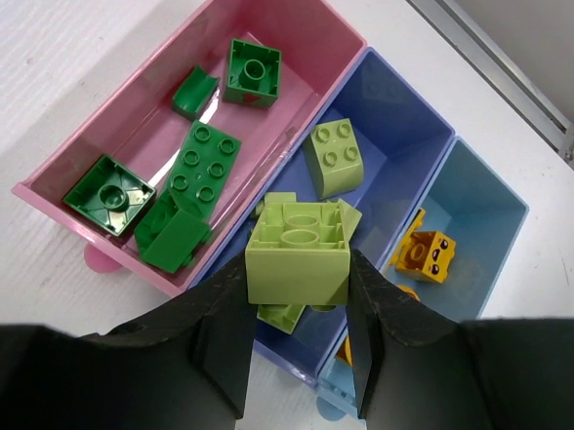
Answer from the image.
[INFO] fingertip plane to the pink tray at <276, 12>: 15.5 cm
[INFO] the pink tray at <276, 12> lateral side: left
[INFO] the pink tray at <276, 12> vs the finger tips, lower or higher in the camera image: higher
